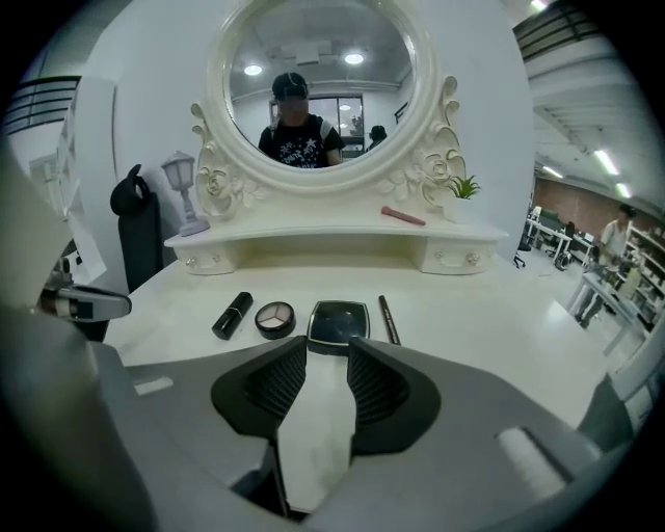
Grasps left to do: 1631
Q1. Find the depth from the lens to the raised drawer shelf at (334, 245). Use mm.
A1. ~365 millimeters

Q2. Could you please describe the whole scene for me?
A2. A gripper is reaching over a white dressing table with an ornate mirror, and several cosmetic items are laid out on the tabletop. The mirror reflects a person in a dark cap and a black top with a white pattern. To the right, a large room with desks, shelves and another person can be seen in the background.

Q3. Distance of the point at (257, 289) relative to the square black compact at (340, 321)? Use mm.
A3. ~166 millimeters

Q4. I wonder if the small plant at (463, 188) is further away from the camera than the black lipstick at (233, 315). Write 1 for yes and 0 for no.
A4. 1

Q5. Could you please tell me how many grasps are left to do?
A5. There are 1631 grasps left to do.

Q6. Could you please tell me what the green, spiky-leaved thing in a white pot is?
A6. It is a small potted plant.

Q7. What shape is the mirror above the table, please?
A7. The mirror is rounded, like an oval.

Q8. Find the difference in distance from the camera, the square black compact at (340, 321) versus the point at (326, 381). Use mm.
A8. ~40 millimeters

